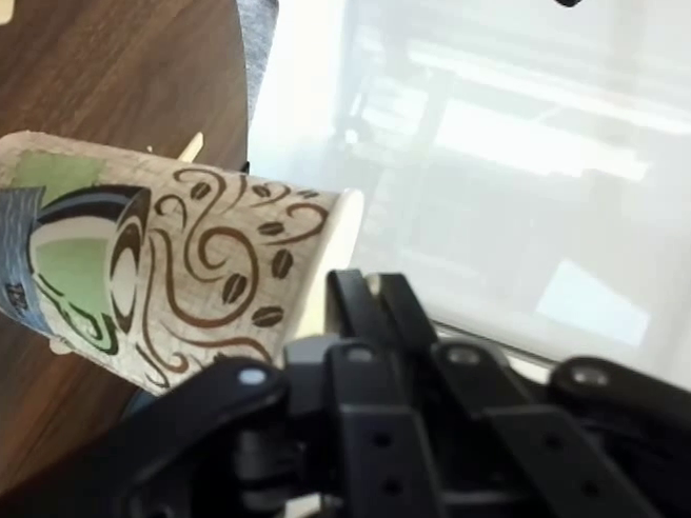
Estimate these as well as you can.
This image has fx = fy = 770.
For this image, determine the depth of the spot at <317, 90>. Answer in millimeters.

1830 millimeters

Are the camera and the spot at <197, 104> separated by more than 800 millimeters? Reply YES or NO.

NO

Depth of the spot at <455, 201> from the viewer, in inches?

73.5 inches

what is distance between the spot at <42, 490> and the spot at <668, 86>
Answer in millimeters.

1804 millimeters

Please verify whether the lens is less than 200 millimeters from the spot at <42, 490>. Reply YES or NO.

YES

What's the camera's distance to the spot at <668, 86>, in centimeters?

170.8 centimeters

